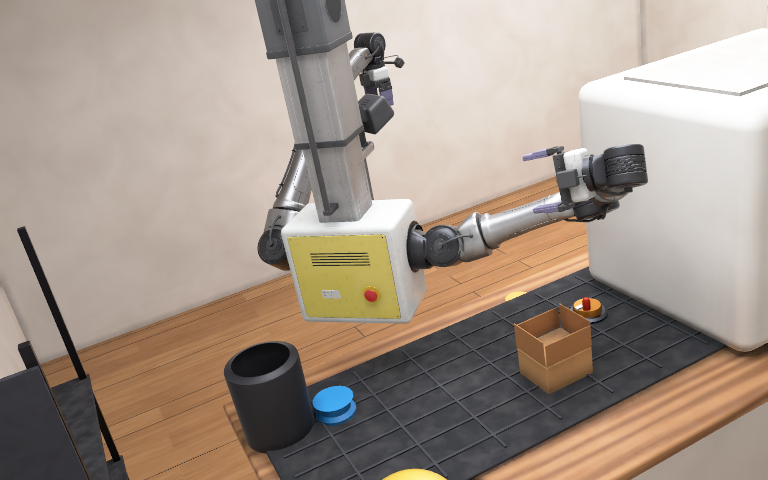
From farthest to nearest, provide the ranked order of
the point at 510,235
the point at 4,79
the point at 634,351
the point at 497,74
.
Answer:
1. the point at 497,74
2. the point at 4,79
3. the point at 634,351
4. the point at 510,235

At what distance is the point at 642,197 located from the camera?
6.103 ft

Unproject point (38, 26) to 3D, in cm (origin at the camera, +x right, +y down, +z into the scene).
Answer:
(-178.4, -110.2, 370.0)

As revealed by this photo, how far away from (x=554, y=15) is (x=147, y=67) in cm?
281.5

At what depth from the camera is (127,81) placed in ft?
13.01

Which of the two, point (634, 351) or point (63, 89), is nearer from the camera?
point (634, 351)

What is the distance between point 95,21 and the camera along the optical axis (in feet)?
12.50

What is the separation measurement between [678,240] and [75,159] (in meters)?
3.30

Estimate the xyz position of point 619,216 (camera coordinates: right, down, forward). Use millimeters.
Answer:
(646, -65, 1967)

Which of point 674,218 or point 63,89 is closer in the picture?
point 674,218

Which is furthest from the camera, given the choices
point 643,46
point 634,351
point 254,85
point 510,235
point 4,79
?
point 643,46

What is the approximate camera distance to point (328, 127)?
1639mm

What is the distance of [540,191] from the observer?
5280 mm

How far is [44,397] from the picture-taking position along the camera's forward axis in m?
1.48

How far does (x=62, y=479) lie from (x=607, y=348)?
133.3cm

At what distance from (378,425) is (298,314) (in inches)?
99.20

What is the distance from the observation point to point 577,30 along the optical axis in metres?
5.19

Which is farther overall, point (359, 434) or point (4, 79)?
point (4, 79)

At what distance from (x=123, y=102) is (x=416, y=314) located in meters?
2.01

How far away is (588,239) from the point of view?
2134 mm

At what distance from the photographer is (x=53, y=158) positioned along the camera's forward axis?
3916 mm

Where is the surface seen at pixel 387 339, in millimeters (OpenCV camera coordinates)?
(10, 293, 2112)

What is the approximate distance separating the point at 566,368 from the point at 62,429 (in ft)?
3.76
